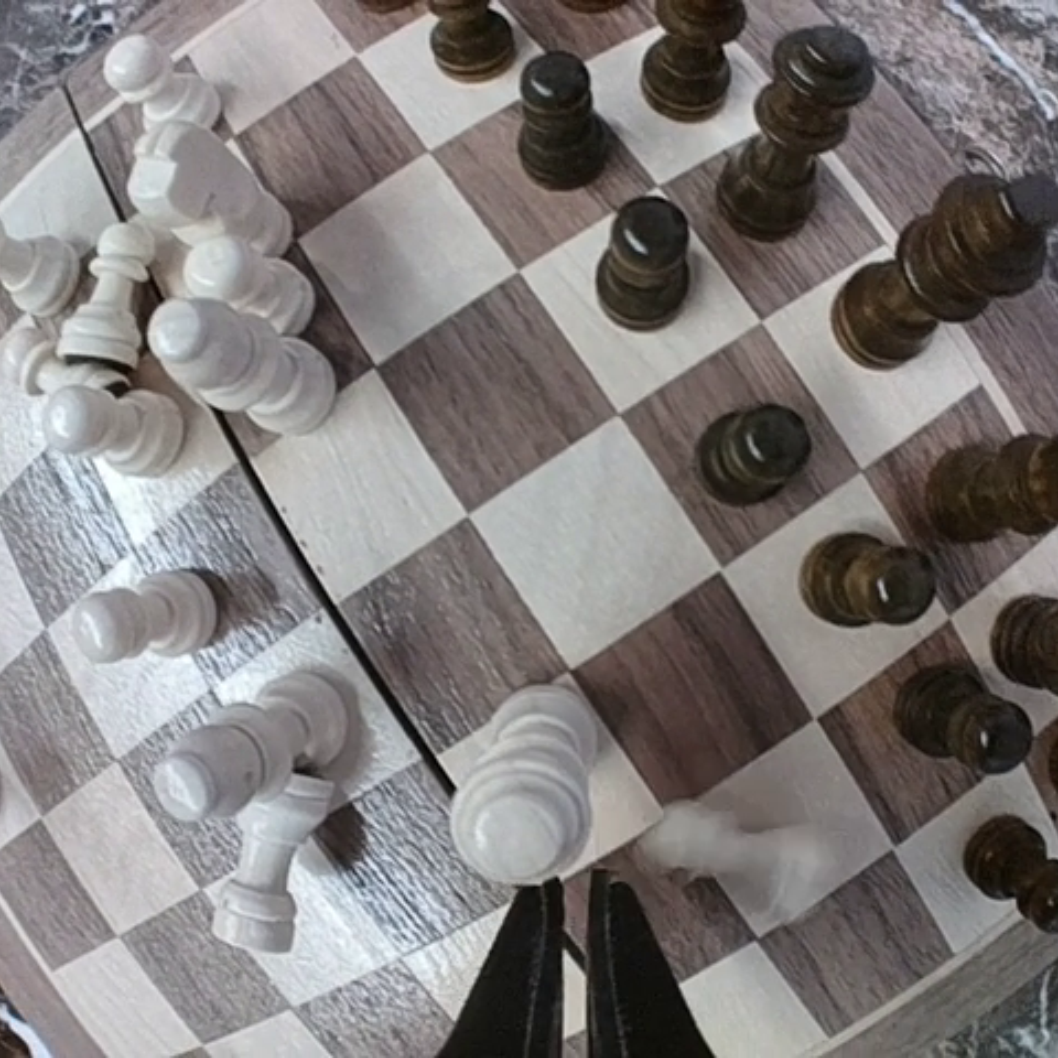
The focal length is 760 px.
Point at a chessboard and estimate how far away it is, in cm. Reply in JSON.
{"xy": [497, 523], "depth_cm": 12.4}
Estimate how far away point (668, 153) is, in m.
0.12
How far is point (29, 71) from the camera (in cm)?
15.8
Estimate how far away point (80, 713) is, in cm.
12.7
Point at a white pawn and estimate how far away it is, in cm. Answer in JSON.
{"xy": [521, 810], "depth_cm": 7.5}
